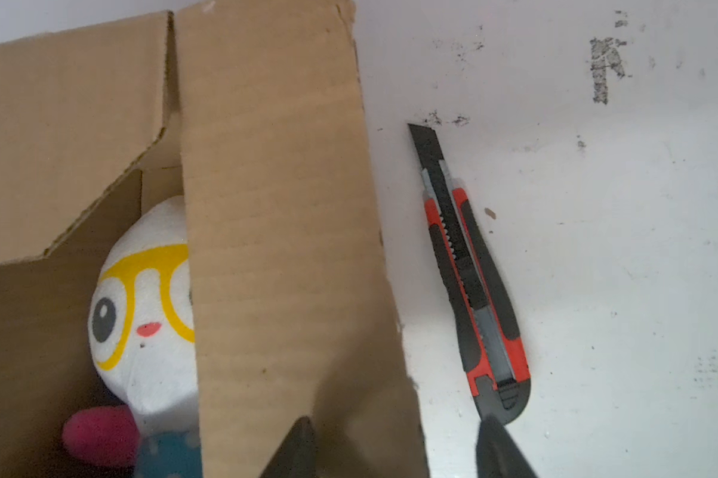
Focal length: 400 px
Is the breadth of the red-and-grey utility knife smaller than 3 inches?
yes
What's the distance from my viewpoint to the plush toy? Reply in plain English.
I'd say 7.0 inches.
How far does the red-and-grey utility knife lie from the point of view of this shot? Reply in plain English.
10.0 inches.
